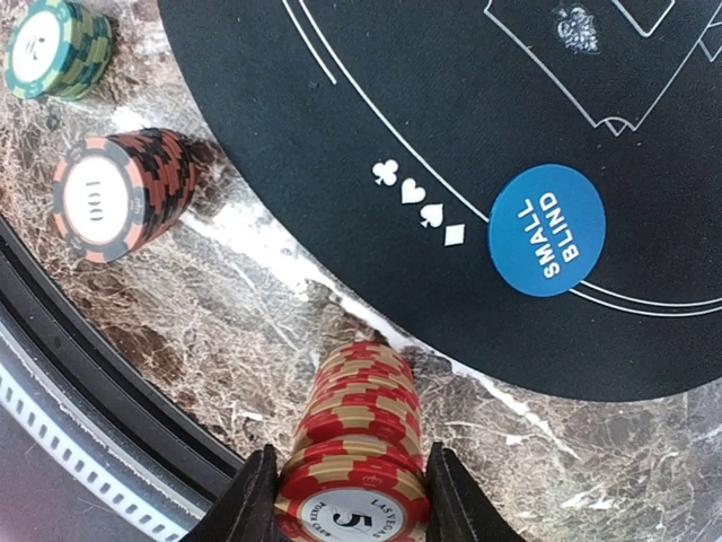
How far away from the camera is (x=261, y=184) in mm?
131

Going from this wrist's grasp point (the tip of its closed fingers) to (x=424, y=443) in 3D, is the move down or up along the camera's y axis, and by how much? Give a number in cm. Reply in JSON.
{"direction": "down", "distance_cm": 2.5}

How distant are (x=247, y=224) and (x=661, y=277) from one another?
17.5 centimetres

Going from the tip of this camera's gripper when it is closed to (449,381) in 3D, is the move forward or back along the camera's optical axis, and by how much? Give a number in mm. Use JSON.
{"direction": "forward", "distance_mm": 58}

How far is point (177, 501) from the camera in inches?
7.17

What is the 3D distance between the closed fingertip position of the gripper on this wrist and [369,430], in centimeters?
1.1

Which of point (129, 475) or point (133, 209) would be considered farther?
point (129, 475)

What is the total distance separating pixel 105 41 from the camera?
0.111 m

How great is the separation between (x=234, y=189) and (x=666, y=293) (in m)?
0.188

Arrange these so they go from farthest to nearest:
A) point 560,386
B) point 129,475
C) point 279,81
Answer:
point 129,475, point 560,386, point 279,81

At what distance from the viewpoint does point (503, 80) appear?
0.116m

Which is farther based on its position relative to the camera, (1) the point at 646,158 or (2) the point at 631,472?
(2) the point at 631,472

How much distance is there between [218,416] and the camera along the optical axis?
164 millimetres

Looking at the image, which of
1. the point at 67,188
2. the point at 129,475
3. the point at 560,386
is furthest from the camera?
the point at 129,475

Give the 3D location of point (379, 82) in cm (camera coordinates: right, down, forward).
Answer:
(1.0, -6.3, 11.9)

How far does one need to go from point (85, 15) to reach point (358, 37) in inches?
4.00

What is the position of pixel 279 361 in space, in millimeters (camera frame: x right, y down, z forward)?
(-29, 37, 153)

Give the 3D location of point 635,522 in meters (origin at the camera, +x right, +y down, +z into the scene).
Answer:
(0.203, 0.178, 0.183)

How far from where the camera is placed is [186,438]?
0.170 m

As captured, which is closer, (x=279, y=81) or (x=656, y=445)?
(x=279, y=81)

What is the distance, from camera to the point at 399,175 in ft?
0.419

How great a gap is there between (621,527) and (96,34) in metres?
0.400

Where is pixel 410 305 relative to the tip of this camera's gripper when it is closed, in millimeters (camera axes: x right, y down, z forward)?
(21, -40, 47)

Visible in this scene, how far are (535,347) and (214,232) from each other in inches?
5.29

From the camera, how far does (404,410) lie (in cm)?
11.1

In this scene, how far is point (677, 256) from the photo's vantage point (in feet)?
0.421

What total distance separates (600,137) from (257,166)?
127 millimetres
